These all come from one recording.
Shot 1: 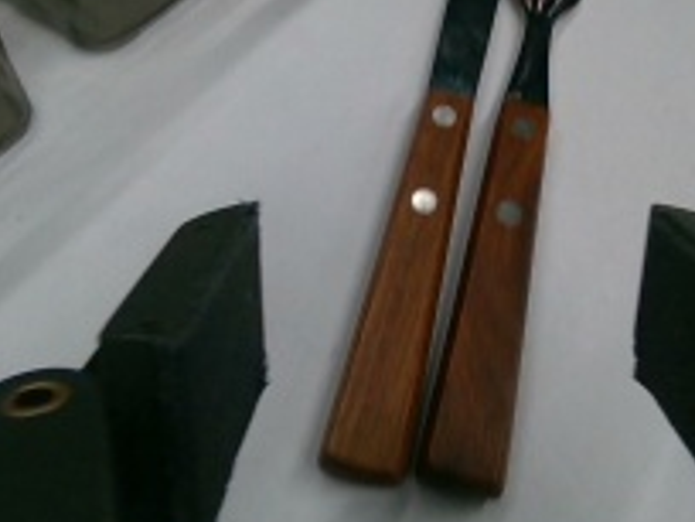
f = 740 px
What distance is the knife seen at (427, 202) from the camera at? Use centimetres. 16.5
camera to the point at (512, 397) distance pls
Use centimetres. 14.3
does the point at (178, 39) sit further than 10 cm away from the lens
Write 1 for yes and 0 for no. 1
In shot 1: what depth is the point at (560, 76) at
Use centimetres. 20.0
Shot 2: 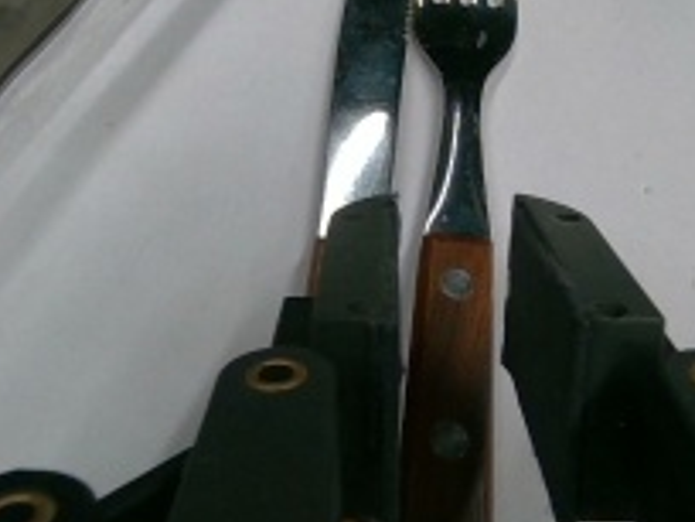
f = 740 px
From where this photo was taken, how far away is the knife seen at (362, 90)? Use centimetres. 15.2
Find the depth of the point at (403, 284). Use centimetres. 13.6
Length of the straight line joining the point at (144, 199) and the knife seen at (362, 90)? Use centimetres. 4.9
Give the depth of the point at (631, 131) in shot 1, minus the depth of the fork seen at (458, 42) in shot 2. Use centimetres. 3.0
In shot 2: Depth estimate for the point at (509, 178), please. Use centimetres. 14.6
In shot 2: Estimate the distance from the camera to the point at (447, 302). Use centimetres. 12.5
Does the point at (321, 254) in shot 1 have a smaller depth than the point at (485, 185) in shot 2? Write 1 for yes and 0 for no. 0
